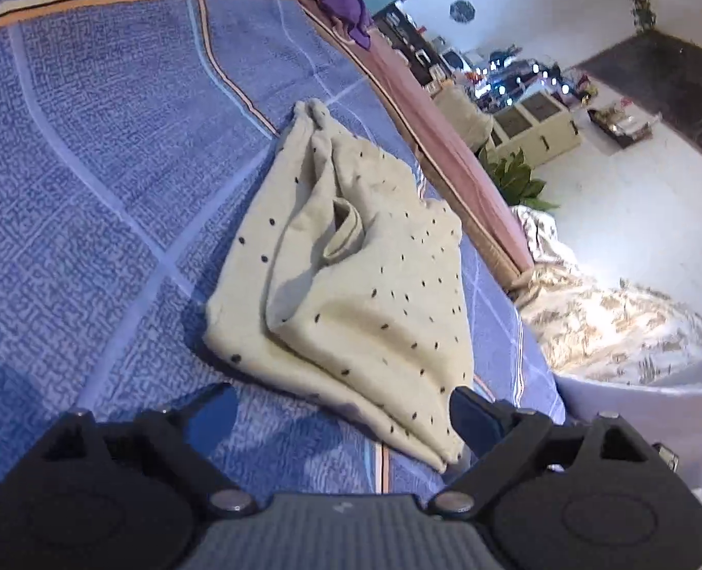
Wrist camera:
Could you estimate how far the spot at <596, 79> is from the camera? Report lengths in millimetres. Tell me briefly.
The spot at <596, 79> lies at roughly 2421 millimetres from the camera.
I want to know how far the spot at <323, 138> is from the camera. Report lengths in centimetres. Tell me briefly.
From the viewpoint of this photo, the spot at <323, 138> is 26.7 centimetres away.
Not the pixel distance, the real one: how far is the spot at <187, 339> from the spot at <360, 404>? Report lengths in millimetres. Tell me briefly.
The spot at <187, 339> and the spot at <360, 404> are 96 millimetres apart.
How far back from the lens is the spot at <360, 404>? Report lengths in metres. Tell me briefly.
The spot at <360, 404> lies at roughly 0.191 metres from the camera.
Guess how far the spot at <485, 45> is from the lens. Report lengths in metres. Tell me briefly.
Along the camera's viewing axis, the spot at <485, 45> is 3.890 metres out.
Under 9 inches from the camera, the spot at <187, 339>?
Yes
